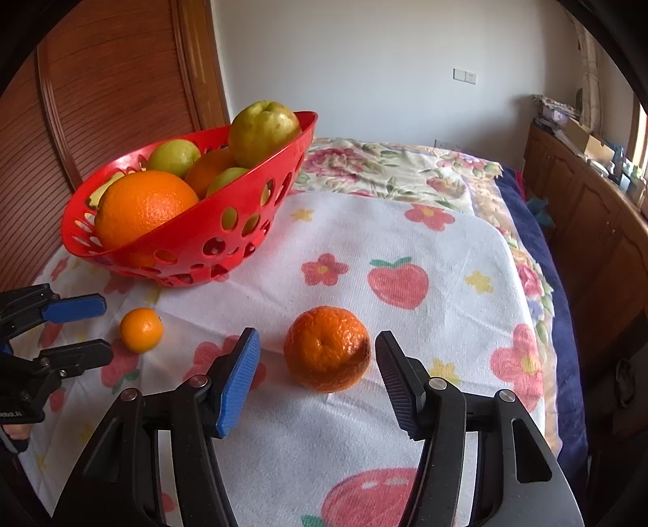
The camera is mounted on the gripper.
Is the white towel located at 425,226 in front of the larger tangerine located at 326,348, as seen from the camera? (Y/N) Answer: N.
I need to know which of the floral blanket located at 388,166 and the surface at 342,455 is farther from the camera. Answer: The floral blanket located at 388,166.
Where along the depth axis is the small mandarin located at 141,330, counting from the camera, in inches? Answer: 5.4 in.
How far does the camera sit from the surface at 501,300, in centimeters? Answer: 15.8 cm.
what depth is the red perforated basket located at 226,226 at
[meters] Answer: 0.130 m.
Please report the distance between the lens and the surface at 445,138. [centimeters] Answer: 152.2 cm.
